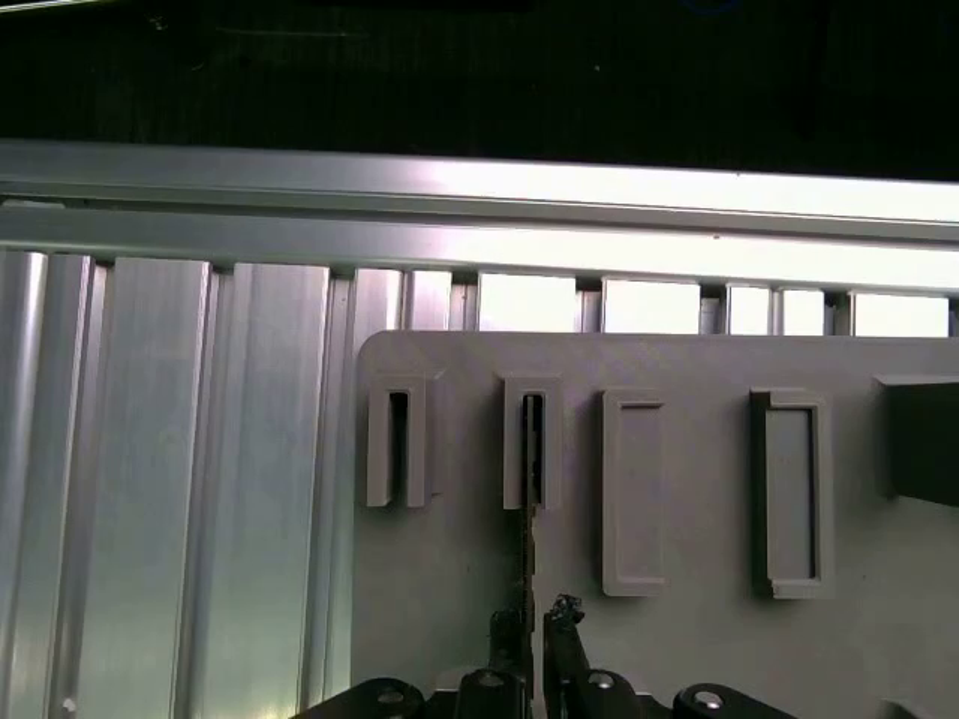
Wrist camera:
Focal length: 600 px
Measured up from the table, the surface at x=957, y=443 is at 34 mm.
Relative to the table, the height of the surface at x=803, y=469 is 16 mm.
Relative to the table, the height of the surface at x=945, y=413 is 30 mm.
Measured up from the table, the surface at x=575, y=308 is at 0 mm.
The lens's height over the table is 186 mm.
